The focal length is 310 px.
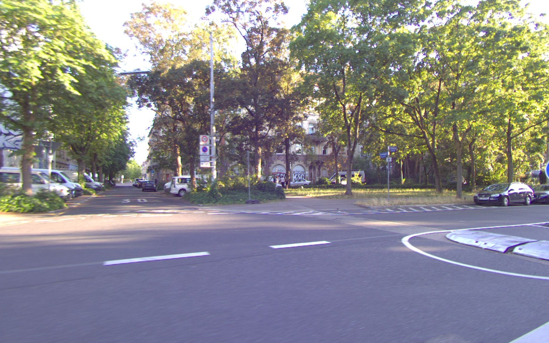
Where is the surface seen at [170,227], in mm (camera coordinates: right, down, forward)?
(-3239, 1683, 9625)

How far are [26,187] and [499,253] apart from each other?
58.7ft

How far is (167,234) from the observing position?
333 inches

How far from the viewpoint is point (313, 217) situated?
12.5 meters

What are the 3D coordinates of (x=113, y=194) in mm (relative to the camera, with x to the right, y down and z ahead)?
(-16289, 2252, 31301)

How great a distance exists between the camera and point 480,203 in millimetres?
20911

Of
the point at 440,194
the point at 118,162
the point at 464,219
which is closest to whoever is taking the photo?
the point at 464,219

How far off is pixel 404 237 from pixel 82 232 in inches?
352

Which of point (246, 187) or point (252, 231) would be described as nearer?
point (252, 231)

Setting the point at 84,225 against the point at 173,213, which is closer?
the point at 84,225

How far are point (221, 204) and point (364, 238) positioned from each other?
1153cm

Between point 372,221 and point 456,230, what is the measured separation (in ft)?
8.61

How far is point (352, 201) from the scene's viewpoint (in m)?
19.6

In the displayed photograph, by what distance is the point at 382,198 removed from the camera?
72.8ft

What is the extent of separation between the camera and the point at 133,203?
19321mm

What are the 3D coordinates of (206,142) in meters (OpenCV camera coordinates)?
(-4.24, -1.71, 19.14)

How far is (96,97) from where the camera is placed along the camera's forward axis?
14.8m

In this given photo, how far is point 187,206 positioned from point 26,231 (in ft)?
28.9

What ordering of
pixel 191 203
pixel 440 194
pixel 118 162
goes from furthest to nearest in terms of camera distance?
1. pixel 118 162
2. pixel 440 194
3. pixel 191 203

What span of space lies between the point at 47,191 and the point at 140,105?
980cm

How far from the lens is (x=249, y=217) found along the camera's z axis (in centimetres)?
1231

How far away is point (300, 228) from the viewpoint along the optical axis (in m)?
9.46

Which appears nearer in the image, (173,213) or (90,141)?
(173,213)
